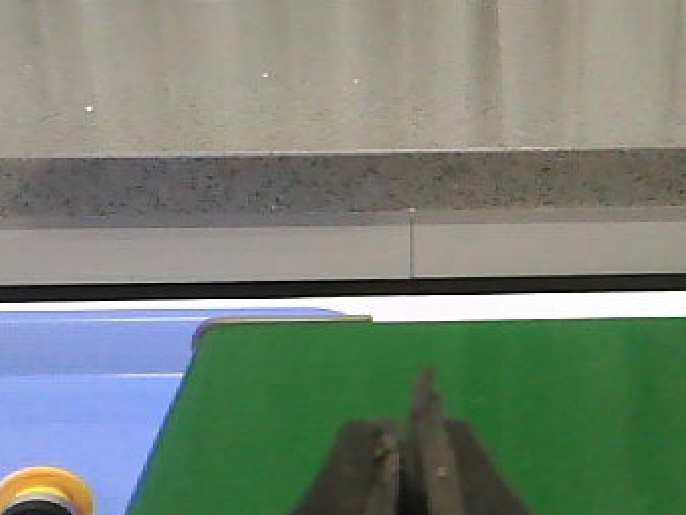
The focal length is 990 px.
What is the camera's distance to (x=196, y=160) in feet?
1.938

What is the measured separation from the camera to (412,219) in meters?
0.606

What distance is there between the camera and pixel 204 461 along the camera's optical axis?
0.349 metres

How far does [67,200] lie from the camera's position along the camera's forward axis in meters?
0.606

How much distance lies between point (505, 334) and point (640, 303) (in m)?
0.211

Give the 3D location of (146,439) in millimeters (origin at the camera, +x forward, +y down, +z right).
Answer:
(478, 86, -93)

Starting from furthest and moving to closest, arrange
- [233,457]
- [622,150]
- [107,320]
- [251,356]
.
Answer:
[622,150]
[107,320]
[251,356]
[233,457]

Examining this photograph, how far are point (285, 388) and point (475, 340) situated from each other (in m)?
0.086

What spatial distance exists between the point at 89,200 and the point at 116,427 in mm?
170

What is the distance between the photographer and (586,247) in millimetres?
617

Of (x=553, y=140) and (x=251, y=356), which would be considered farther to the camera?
(x=553, y=140)

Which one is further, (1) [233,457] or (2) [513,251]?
(2) [513,251]

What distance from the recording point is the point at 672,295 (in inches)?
23.83

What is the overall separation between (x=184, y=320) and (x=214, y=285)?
4.21 inches

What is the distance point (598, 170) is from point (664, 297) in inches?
3.65

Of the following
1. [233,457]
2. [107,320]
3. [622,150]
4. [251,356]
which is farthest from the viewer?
[622,150]

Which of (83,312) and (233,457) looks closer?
(233,457)

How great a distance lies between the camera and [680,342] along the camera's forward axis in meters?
0.409

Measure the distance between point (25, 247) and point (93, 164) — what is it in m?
0.077

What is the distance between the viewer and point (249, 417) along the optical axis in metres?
0.374

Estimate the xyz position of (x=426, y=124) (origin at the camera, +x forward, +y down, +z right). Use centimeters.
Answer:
(63.2, -8.5, 5.4)

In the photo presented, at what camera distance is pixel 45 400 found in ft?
1.688

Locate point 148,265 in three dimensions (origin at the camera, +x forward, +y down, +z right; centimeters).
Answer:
(63.2, 0.5, -12.2)
